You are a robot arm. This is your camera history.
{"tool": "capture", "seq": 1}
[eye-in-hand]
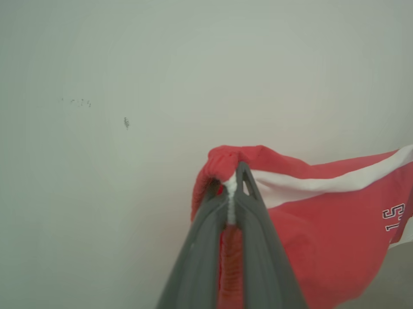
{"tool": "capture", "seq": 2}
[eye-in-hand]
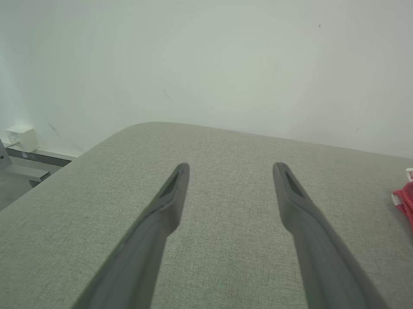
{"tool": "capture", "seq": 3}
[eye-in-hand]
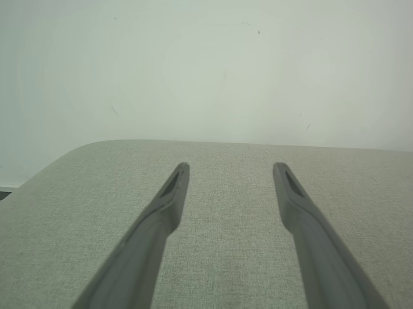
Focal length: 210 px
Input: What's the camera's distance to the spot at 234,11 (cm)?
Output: 52.2 cm.
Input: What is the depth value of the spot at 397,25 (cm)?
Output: 49.0 cm.
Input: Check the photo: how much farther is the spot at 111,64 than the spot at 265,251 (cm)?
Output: 38.5 cm.
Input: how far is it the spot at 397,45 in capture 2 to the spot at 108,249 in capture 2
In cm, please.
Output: 72.1 cm.
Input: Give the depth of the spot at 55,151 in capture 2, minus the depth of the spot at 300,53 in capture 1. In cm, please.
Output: 64.1 cm.
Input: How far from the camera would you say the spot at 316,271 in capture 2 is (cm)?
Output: 5.6 cm.
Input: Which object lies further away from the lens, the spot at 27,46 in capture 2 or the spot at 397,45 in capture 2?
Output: The spot at 27,46 in capture 2.
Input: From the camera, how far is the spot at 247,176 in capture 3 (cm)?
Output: 33.4 cm.
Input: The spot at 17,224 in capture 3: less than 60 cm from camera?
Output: Yes.
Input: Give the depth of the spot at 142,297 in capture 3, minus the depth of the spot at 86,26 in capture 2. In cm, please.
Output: -57.8 cm.
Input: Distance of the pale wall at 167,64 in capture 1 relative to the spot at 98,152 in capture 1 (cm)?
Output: 10.5 cm.
